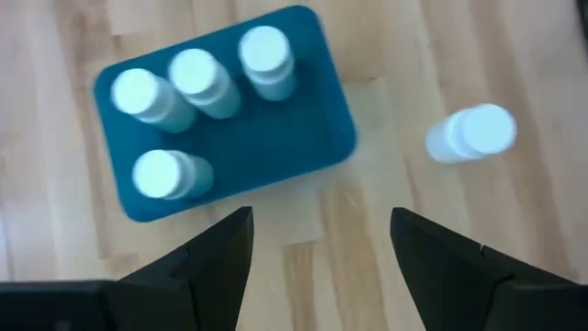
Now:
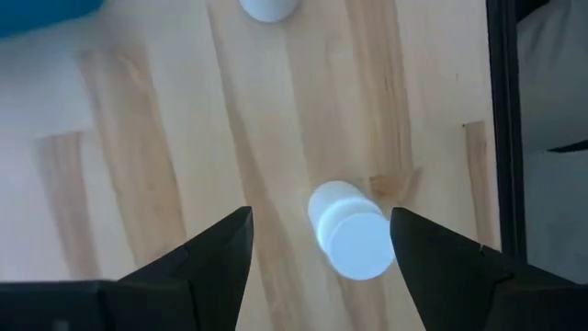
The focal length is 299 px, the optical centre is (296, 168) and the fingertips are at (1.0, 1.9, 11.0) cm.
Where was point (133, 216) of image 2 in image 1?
[346, 305]
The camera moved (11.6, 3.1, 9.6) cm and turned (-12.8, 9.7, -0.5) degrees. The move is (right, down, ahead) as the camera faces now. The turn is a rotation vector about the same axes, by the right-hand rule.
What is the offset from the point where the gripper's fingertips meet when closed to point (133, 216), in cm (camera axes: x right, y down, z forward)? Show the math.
Same point in image 1: (346, 305)
Lens distortion: small
With the camera's turn undone = (346, 305) rotated by (12.8, -9.7, 0.5) degrees = (292, 229)
Parallax in x = 292 − 133 = 159 px
Pixels from centre = 292 − 296 = -4 px
Depth = (focal length × move right − pixels from centre × move ahead) / parallax = (299 × 11.6 − (-4) × 9.6) / 159 = (3468.4 − (-38.4)) / 159 = 3506.8 / 159 = 22.1 cm
Right of the camera ≈ -12.2 cm
Down from the camera ≈ 3.6 cm
From the fingertips = (right, down, depth) − fingertips = (-12.2, 3.6, 22.1) − (1.0, 1.9, 11.0) = (-13.2, 1.7, 11.1) cm
Is that point where the fingertips would close? no
